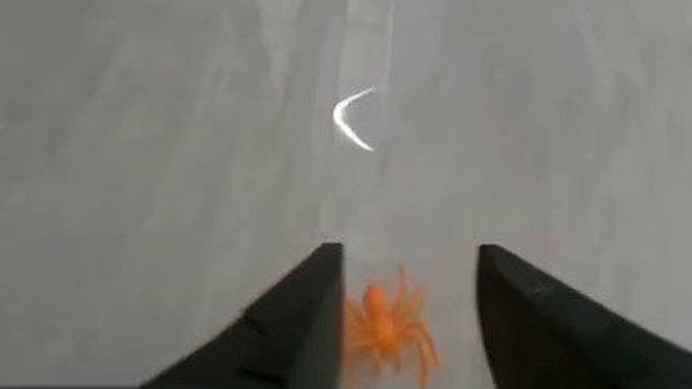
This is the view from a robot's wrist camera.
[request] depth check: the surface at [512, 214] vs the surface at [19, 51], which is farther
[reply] the surface at [19, 51]
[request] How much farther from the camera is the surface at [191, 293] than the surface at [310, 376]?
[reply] 7.9 cm
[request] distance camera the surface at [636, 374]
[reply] 6.0 cm
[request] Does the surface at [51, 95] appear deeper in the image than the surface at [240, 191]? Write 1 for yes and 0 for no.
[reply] 1
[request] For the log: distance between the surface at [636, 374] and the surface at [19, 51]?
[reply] 22.0 cm
